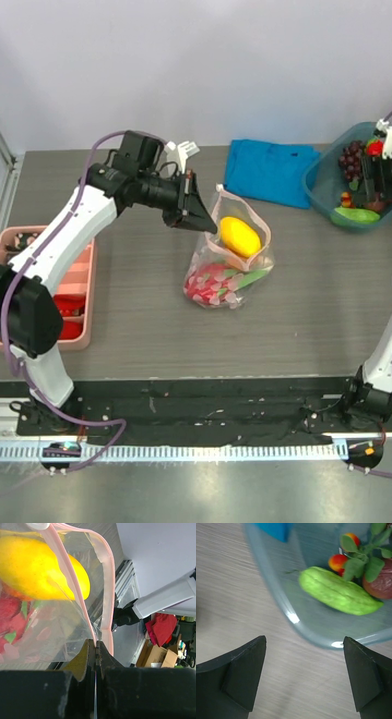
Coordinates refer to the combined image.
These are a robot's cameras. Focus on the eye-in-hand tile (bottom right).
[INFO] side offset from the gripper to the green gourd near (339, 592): 47 mm right.
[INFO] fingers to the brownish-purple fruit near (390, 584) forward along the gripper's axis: 82 mm.
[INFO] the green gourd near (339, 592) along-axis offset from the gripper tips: 92 mm.
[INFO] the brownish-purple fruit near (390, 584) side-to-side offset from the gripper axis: 107 mm right.
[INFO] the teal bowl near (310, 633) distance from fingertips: 153 mm.
